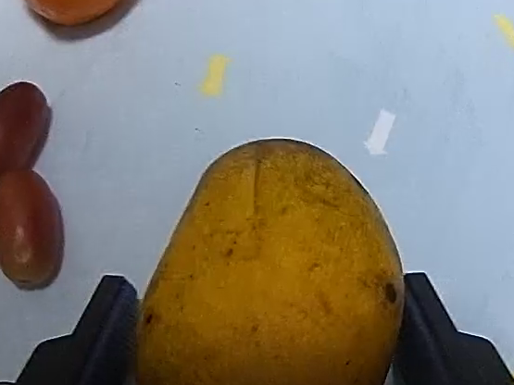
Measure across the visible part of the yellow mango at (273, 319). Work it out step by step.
Actual span: about 4.5 cm
Opposite edges: (156, 267), (387, 371)
Span in the image = sqrt((387 - 156)^2 + (371 - 267)^2) = 253 px
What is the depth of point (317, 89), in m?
0.158
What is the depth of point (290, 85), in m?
0.159
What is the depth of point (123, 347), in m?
0.100
